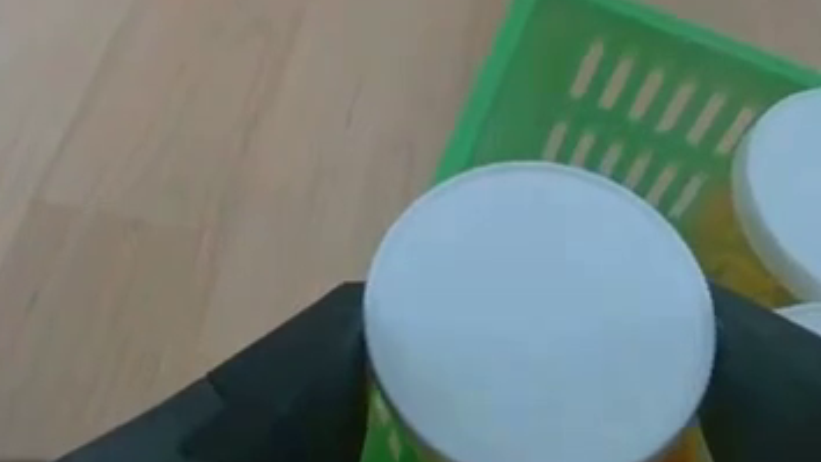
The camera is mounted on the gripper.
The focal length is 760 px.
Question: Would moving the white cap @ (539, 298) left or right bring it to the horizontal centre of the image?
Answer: left

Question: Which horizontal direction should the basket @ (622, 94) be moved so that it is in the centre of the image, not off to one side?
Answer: left

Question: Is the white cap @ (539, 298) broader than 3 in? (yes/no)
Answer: No

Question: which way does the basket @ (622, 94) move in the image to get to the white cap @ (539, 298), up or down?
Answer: down

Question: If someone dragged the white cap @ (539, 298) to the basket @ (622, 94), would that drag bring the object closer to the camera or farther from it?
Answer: farther

